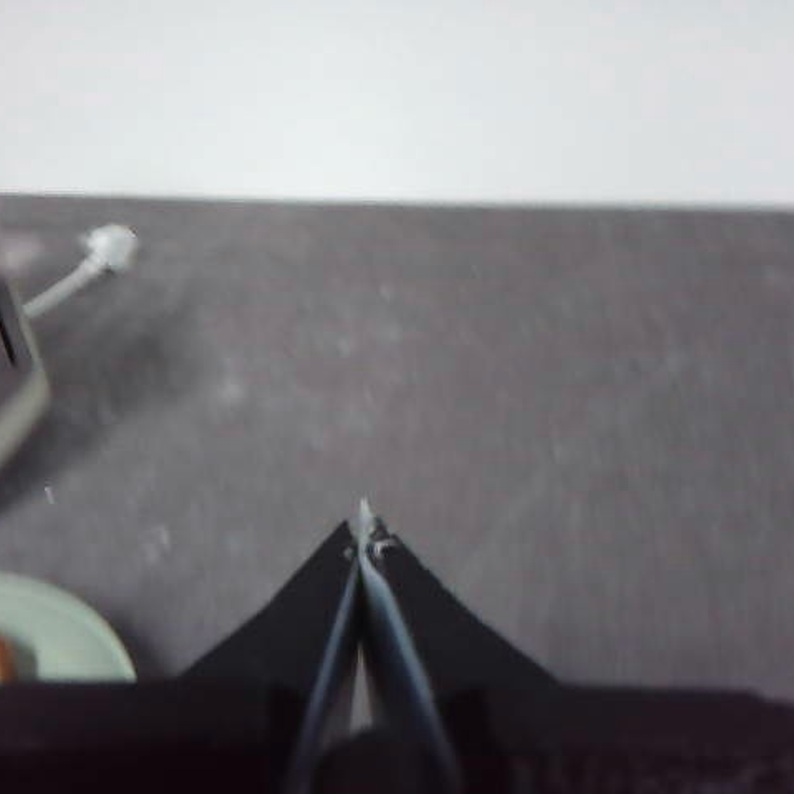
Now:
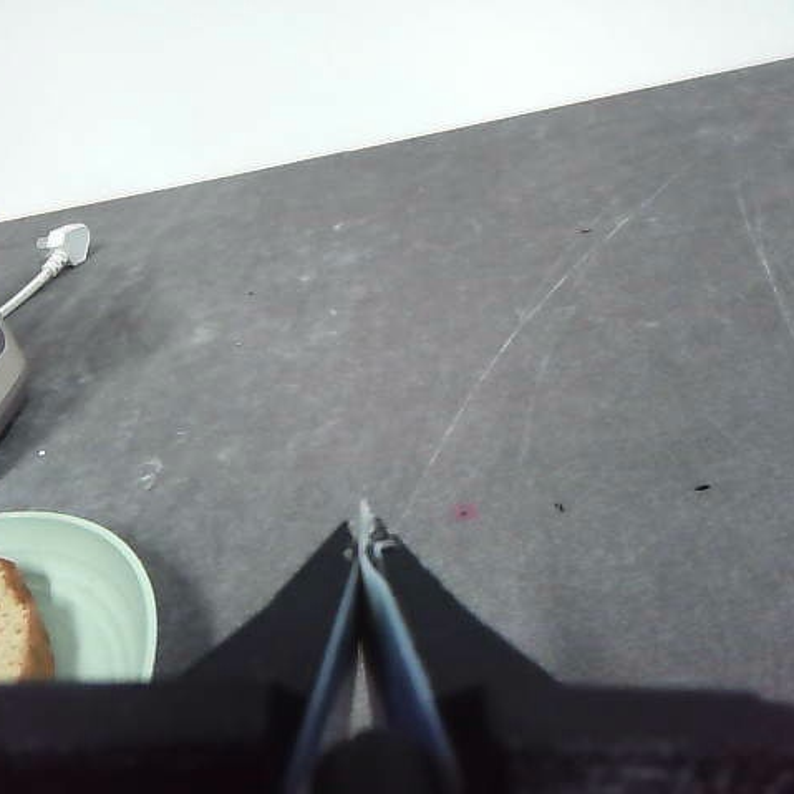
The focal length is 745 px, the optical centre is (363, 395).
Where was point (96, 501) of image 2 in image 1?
[96, 566]
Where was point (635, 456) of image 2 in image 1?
[656, 655]
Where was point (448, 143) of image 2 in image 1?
[509, 220]
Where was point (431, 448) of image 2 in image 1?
hidden
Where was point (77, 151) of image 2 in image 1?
[137, 148]
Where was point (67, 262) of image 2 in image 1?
[106, 267]
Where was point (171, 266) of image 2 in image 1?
[211, 297]
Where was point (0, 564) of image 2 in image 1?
out of view
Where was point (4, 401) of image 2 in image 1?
[21, 431]
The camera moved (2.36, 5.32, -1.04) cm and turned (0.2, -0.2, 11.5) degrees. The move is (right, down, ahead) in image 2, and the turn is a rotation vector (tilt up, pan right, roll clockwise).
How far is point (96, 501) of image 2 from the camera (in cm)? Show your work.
In image 1: (96, 566)
Lens distortion: small
With the camera's turn undone = (96, 566) rotated by (-0.2, 0.2, -11.5) degrees = (138, 618)
Parallax in y = 618 - 501 = 117 px
Pixels from centre = 618 - 395 = 223 px
Depth = (focal length * move down - pixels from centre * move ahead) / parallax = (745 * 5.32 - 223 * (-1.04)) / 117 = (3963.4 - (-231.92)) / 117 = 4195.32 / 117 = 35.9 cm
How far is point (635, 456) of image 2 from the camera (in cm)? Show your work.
In image 1: (656, 655)
Lens distortion: small
With the camera's turn undone = (656, 655) rotated by (-0.2, 0.2, -11.5) degrees = (706, 594)
Parallax in y = 594 - 456 = 138 px
Pixels from centre = 594 - 395 = 199 px
Depth = (focal length * move down - pixels from centre * move ahead) / parallax = (745 * 5.32 - 199 * (-1.04)) / 138 = (3963.4 - (-206.96)) / 138 = 4170.36 / 138 = 30.2 cm
